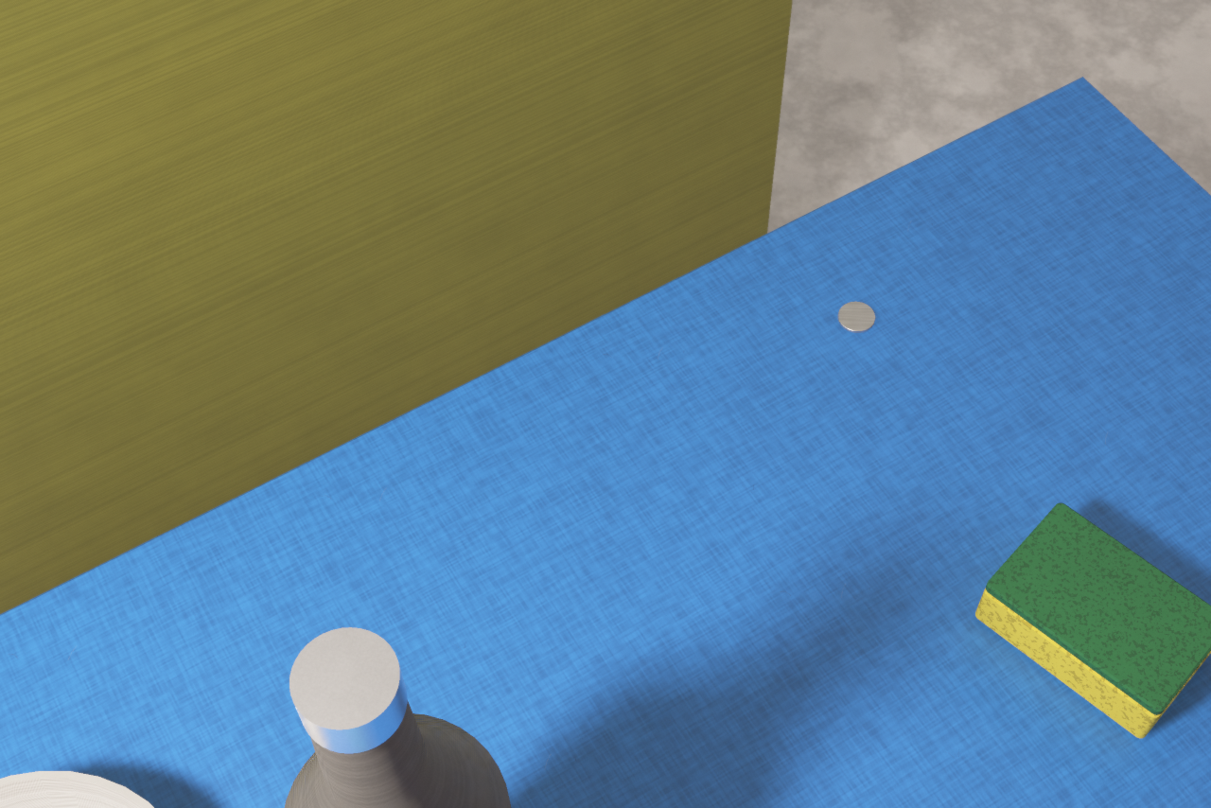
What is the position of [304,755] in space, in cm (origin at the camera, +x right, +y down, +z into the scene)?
(-13.8, 16.1, 74.4)

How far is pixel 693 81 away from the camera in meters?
1.27

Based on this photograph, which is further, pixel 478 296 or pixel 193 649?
pixel 478 296

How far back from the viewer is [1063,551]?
75.8 centimetres

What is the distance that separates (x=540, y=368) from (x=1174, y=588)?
0.34 meters

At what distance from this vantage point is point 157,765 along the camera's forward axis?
29.22 inches

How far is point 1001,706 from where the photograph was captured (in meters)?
0.75

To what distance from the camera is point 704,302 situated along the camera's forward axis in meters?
0.88

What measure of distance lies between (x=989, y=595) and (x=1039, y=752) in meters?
0.07

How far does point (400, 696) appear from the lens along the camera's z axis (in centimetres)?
44.3

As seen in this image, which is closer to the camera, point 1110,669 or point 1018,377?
point 1110,669

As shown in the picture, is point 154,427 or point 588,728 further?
point 154,427

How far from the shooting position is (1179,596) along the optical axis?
0.74 meters

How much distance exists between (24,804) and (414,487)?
238mm

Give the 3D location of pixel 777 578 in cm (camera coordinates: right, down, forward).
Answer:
(8.4, 8.5, 79.1)

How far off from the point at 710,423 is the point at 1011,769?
0.23 m

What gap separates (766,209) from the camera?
1470mm

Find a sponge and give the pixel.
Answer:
(1098, 619)
